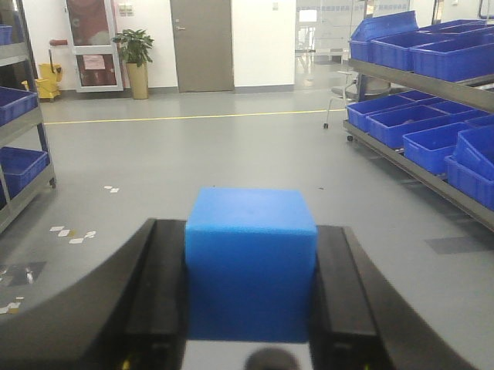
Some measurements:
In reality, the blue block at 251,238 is 0.1 feet wide.
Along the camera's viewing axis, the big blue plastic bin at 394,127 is 8.3 feet out.
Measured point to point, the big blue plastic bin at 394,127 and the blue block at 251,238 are 8.7 feet apart.
